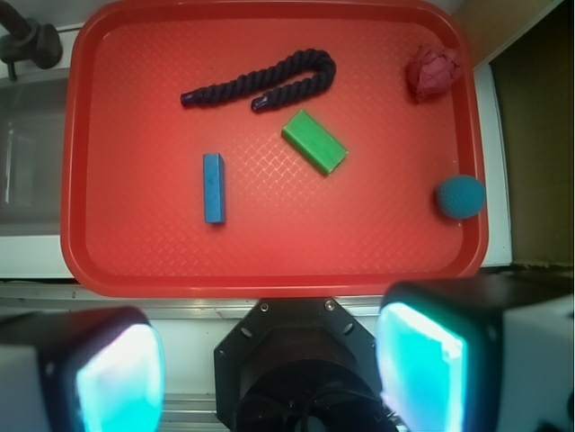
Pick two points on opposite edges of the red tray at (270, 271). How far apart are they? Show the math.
Physical span ~ 40.8 cm
Edge pixels: (65, 148), (481, 148)
Span in the image = 481 - 65 = 416 px
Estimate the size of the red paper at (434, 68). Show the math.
Physical span ~ 4.9 cm
Edge pixels: (407, 78), (460, 60)
Span in the image = sqrt((460 - 407)**2 + (78 - 60)**2) = 56 px
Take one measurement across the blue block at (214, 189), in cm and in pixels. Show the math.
Physical span ~ 6.3 cm
Edge pixels: (213, 154), (215, 223)
Span in the image = sqrt((215 - 213)**2 + (223 - 154)**2) = 69 px
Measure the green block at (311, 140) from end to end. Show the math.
Physical span ~ 6.1 cm
Edge pixels: (291, 121), (338, 165)
Span in the image = sqrt((338 - 291)**2 + (165 - 121)**2) = 64 px
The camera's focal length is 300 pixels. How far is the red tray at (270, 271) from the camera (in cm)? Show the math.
Depth = focal length * physical span / span in the image = 300 * 40.8 / 416 = 29.4 cm
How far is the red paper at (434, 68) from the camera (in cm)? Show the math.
Depth = focal length * physical span / span in the image = 300 * 4.9 / 56 = 26.2 cm
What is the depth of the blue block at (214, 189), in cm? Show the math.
Depth = focal length * physical span / span in the image = 300 * 6.3 / 69 = 27.4 cm
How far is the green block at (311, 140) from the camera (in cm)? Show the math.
Depth = focal length * physical span / span in the image = 300 * 6.1 / 64 = 28.6 cm
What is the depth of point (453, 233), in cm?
28.9
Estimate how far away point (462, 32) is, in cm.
29.0
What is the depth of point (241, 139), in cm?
29.1
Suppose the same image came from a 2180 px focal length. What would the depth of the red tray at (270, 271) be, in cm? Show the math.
Depth = focal length * physical span / span in the image = 2180 * 40.8 / 416 = 213.8 cm
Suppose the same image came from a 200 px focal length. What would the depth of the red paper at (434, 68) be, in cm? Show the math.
Depth = focal length * physical span / span in the image = 200 * 4.9 / 56 = 17.5 cm
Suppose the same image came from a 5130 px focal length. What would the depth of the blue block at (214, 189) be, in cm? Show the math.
Depth = focal length * physical span / span in the image = 5130 * 6.3 / 69 = 468.4 cm
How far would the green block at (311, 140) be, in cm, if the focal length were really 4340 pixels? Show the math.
Depth = focal length * physical span / span in the image = 4340 * 6.1 / 64 = 413.7 cm
